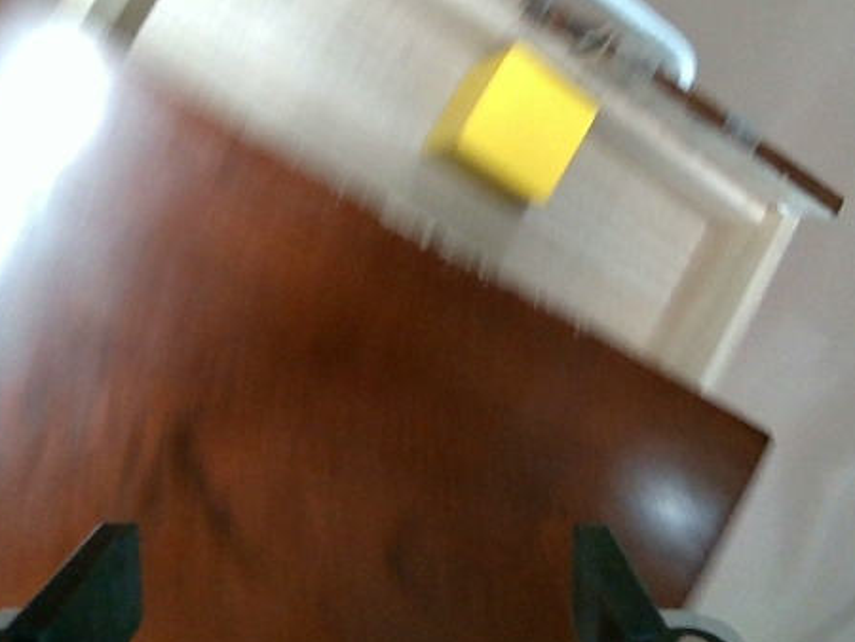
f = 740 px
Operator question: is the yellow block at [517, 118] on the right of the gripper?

yep

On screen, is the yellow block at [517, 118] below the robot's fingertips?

Nope.

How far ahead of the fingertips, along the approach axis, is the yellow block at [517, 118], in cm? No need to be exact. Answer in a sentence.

Along the tool axis, the yellow block at [517, 118] sits beyond the tool tip by 18 cm.

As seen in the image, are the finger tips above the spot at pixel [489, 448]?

Nope.

